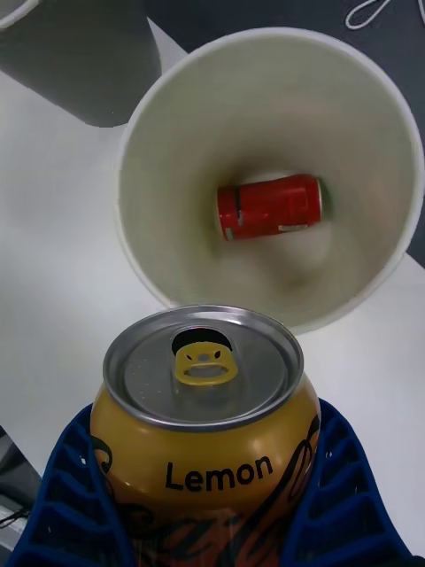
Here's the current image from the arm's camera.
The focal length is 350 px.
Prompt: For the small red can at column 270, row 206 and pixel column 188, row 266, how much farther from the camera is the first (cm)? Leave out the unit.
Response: 6.1

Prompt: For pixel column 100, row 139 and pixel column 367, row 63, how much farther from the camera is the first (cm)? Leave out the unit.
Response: 30.7

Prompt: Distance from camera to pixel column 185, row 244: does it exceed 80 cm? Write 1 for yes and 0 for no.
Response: 0

